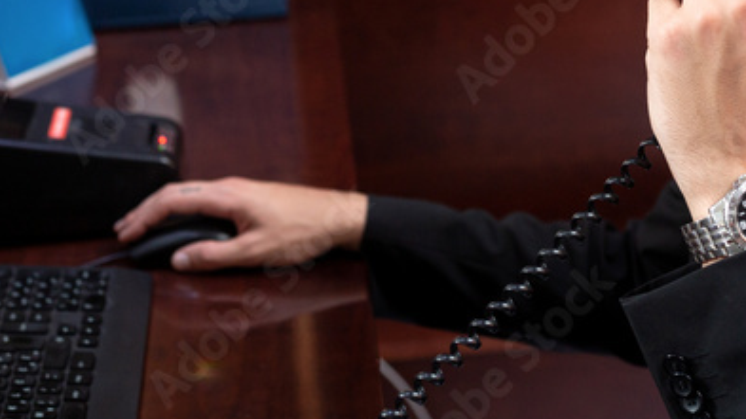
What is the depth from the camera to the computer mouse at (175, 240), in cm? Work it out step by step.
Edges: (130, 264), (228, 220)
Actual size across the view: about 11.2 cm
Size in the image = sqrt((228 - 130)^2 + (264 - 220)^2) = 107 px
Focal length: about 1480 px
Depth = focal length * actual size / size in the image = 1480 * 11.2 / 107 = 154.9 cm
